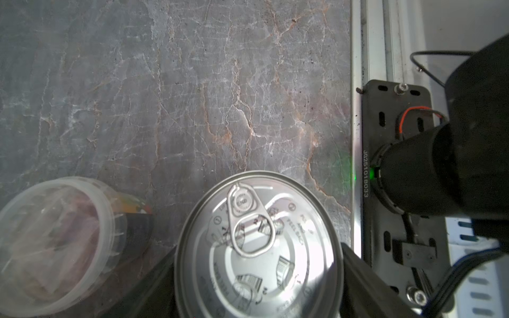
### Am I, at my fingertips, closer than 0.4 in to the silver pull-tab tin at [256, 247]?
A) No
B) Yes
A)

